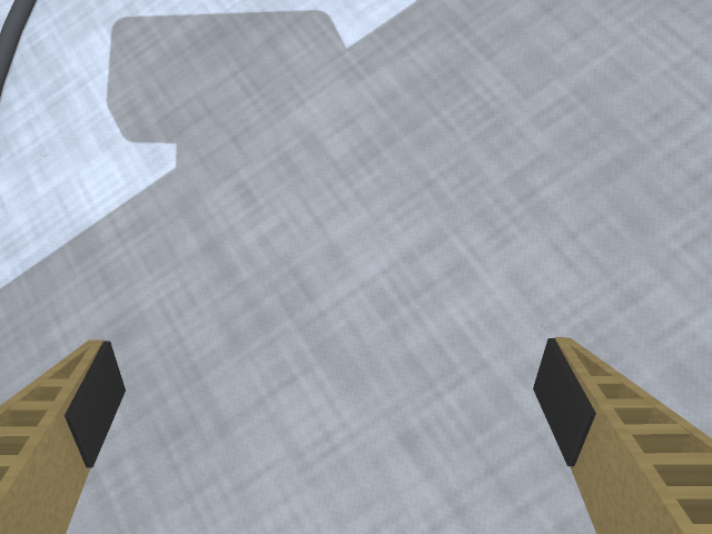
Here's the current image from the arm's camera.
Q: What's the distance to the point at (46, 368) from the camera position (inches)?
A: 5.1 in
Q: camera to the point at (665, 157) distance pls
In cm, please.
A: 12.1 cm
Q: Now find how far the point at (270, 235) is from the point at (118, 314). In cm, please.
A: 4.5 cm
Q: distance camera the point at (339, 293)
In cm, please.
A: 12.3 cm
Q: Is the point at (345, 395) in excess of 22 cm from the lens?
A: No
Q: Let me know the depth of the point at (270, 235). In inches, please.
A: 5.1 in
